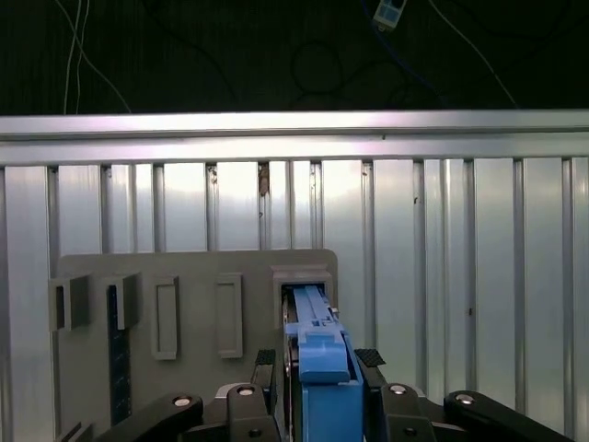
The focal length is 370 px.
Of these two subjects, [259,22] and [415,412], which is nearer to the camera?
[415,412]

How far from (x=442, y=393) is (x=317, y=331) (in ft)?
0.661

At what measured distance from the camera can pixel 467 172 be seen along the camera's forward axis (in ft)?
0.932

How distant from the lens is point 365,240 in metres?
0.282

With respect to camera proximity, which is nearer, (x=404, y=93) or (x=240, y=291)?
(x=240, y=291)

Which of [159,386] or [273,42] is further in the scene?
[273,42]

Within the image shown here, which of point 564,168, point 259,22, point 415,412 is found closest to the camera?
point 415,412

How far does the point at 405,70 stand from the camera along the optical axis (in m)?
1.101

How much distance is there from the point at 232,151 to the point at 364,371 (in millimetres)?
195

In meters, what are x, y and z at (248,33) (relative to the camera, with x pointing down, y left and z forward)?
(-0.573, 0.130, 1.087)

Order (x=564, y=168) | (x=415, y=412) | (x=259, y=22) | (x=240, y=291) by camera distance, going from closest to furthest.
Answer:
(x=415, y=412)
(x=240, y=291)
(x=564, y=168)
(x=259, y=22)

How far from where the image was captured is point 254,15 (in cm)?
108.6

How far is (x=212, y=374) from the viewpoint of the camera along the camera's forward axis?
0.268 metres

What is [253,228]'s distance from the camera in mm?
278

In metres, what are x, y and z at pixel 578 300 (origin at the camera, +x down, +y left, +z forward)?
(0.060, -0.226, 0.285)

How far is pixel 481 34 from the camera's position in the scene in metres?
1.106

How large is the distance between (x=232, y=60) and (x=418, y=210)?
977mm

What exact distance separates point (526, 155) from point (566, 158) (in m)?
0.034

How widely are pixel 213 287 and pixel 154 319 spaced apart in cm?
4.8

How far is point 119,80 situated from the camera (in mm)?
1087

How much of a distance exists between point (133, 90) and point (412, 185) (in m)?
1.053

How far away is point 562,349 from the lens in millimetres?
285

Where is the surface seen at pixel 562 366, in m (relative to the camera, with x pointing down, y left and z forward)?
(0.112, -0.213, 0.285)
